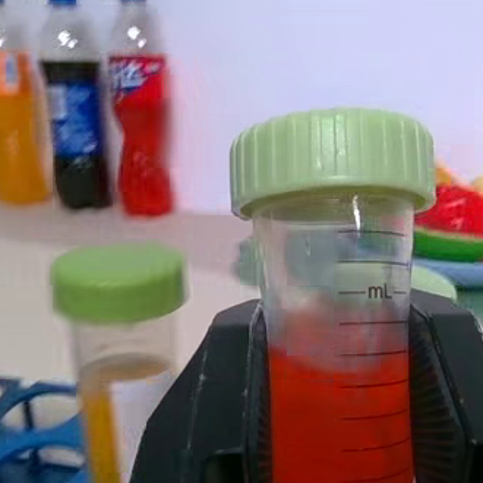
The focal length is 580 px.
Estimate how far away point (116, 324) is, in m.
0.143
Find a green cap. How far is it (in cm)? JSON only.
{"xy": [311, 151], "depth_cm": 7.9}
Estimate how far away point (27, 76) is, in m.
0.695
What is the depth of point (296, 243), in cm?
8.5
